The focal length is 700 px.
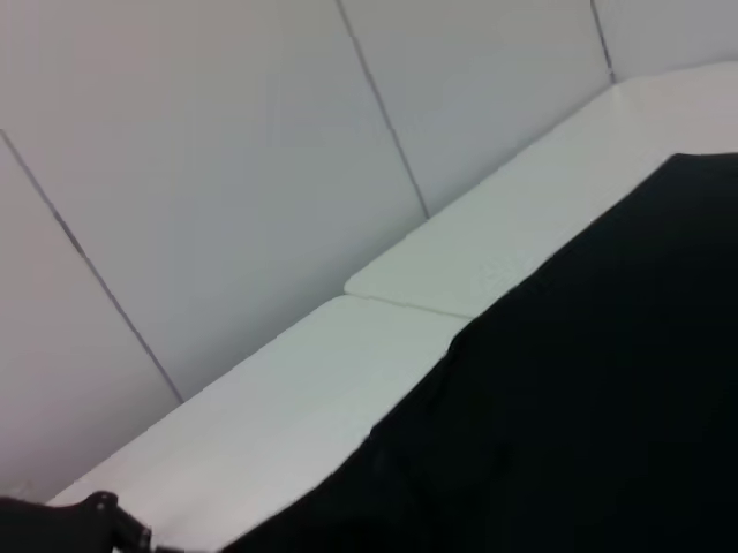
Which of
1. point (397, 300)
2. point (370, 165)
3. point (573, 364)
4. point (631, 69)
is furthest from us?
point (631, 69)

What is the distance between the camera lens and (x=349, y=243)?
2.961 ft

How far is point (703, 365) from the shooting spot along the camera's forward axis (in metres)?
0.45

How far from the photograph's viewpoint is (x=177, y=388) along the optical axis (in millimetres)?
827

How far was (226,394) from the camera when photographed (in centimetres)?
72.3

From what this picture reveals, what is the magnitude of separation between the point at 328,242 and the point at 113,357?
0.29 metres

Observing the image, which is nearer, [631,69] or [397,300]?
[397,300]

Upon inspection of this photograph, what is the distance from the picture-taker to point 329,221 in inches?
34.69

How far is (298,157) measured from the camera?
843mm

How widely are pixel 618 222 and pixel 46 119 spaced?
573 mm

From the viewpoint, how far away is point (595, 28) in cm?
104.2

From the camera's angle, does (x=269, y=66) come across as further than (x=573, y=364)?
Yes

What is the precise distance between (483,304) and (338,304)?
21.1 cm

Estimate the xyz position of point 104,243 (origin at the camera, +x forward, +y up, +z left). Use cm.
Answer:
(75.6, 3.8, 29.1)

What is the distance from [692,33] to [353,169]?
504 mm

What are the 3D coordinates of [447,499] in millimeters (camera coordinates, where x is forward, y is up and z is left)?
(438, -138, -45)

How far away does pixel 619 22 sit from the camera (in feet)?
3.34

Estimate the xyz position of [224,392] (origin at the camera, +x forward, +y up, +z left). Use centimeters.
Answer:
(73.2, -11.9, 15.8)

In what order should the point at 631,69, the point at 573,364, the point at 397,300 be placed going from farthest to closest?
the point at 631,69 → the point at 397,300 → the point at 573,364

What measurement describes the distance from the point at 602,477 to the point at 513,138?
68.5cm

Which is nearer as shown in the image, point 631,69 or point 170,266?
point 170,266

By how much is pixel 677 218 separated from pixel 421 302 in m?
0.25

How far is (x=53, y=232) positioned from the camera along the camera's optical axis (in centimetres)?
73.0
